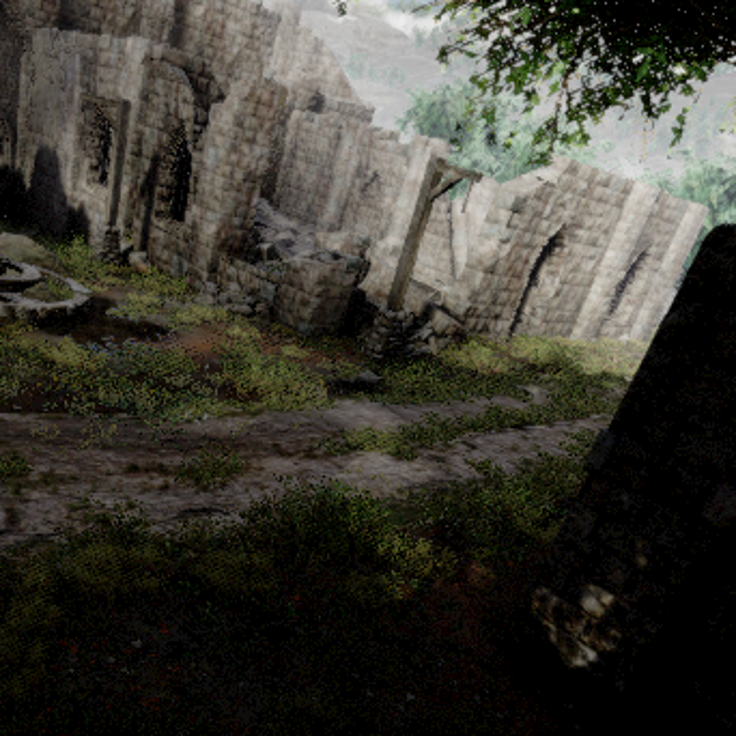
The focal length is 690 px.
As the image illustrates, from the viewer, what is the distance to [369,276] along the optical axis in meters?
24.5

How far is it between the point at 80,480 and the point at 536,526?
6562mm

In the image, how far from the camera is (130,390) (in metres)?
11.6

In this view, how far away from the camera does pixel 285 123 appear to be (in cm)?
3997

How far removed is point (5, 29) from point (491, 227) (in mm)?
21286

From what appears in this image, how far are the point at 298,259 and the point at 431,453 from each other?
785 cm

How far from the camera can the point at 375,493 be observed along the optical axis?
33.3 ft

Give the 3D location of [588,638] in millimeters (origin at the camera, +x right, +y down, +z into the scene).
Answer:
(2261, 2796, 6936)

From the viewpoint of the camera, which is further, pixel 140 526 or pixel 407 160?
pixel 407 160

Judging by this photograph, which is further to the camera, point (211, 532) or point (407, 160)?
point (407, 160)

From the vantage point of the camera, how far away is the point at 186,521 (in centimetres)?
797

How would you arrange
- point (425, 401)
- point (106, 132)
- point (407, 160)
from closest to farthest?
point (425, 401), point (106, 132), point (407, 160)

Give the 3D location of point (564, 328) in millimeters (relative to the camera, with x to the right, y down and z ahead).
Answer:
(7485, -1251, 28113)

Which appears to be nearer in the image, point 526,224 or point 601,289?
point 526,224

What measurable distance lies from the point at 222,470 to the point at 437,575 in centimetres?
346

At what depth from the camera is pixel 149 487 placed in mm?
8684

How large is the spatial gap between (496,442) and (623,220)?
16.4 metres

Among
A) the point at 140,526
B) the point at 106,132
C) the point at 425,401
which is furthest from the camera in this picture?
the point at 106,132

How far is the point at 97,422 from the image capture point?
984 cm

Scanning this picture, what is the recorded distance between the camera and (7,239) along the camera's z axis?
58.4 feet

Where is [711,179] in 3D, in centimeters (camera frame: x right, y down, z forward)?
(1645, -861, 3744)

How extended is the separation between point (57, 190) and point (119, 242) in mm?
7894

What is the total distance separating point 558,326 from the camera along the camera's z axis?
2769 cm
